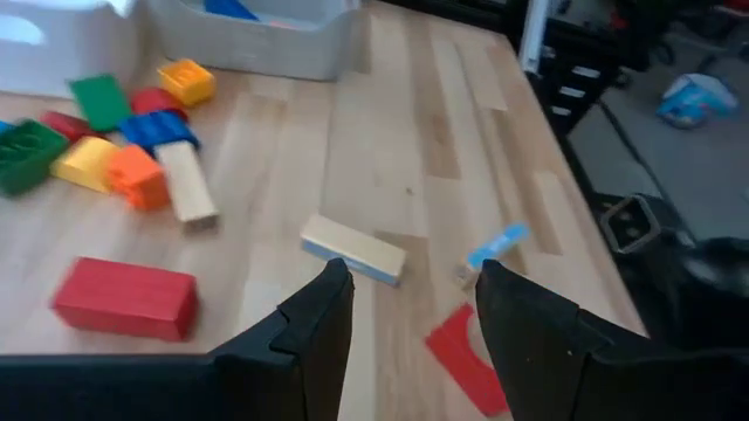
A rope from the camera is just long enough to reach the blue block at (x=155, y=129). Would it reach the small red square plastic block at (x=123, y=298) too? yes
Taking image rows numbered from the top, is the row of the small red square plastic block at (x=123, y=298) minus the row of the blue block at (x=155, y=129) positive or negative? positive
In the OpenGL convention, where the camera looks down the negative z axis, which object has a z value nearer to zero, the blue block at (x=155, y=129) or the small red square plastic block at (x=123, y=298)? the small red square plastic block
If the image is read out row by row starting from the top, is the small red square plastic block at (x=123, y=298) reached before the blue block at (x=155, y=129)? no
